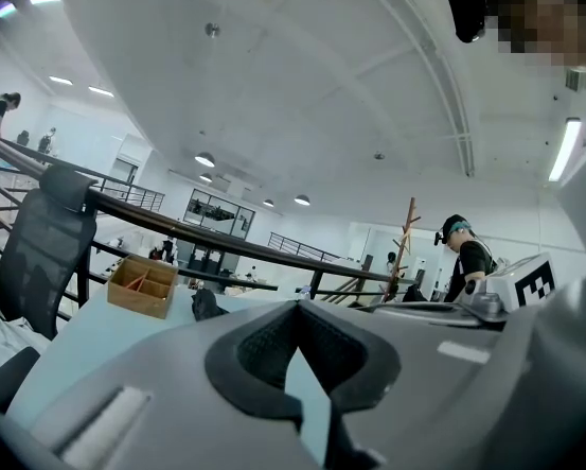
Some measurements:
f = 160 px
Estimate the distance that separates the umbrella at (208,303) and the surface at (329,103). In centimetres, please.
325.7 cm
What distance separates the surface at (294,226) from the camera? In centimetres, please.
617.7 cm
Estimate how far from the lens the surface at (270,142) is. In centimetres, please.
383.7 cm
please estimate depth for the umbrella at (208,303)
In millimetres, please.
487 mm
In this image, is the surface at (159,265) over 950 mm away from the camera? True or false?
false
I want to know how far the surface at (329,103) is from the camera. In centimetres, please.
227.7 cm
